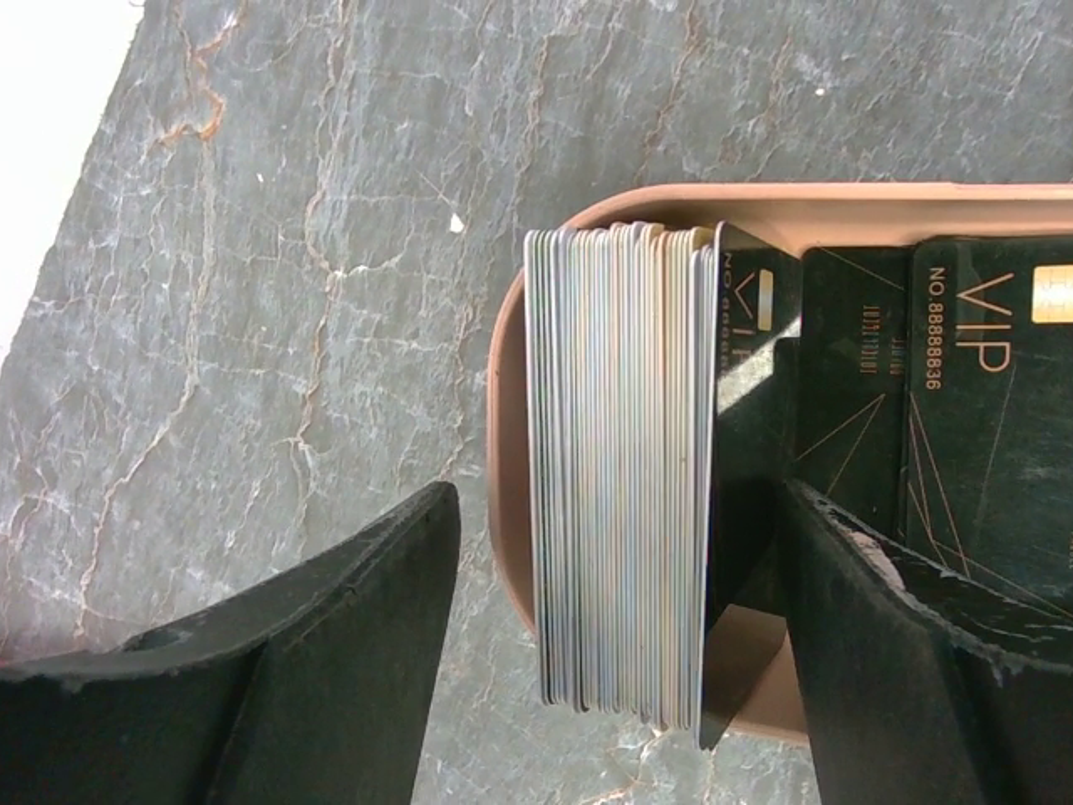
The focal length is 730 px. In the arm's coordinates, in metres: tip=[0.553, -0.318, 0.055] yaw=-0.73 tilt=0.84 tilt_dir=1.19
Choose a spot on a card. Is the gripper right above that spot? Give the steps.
Card: at (1063, 326)
Going straight down, the gripper lands at: (614, 495)
Offset right in the image ≈ 0.084 m
Offset up in the image ≈ 0.034 m
Image right, in the arm's axes = (cos(yaw), sin(yaw)) = (cos(-0.73), sin(-0.73)) = (0.745, -0.667)
Image up, in the arm's axes = (-sin(yaw), cos(yaw)) = (0.667, 0.745)
Move = offset right × image right + offset up × image up = 0.084 × (0.745, -0.667) + 0.034 × (0.667, 0.745) = (0.085, -0.031) m
Target = tip + move = (0.553, -0.318) + (0.085, -0.031) = (0.638, -0.349) m
Distance to move = √(0.085² + (-0.031)²) = 0.090 m
Lined up (within 0.02 m)? 0.090 ≥ 0.02, so no
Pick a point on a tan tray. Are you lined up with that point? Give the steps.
Tan tray: at (802, 217)
Going straight down, the gripper lands at: (614, 495)
Offset right in the image ≈ 0.036 m
Offset up in the image ≈ 0.055 m
Image right, in the arm's axes = (cos(yaw), sin(yaw)) = (cos(-0.73), sin(-0.73)) = (0.745, -0.667)
Image up, in the arm's axes = (-sin(yaw), cos(yaw)) = (0.667, 0.745)
Move = offset right × image right + offset up × image up = 0.036 × (0.745, -0.667) + 0.055 × (0.667, 0.745) = (0.064, 0.017) m
Target = tip + move = (0.553, -0.318) + (0.064, 0.017) = (0.617, -0.301) m
Distance to move = √(0.064² + 0.017²) = 0.066 m
Lined up (within 0.02 m)? 0.066 ≥ 0.02, so no
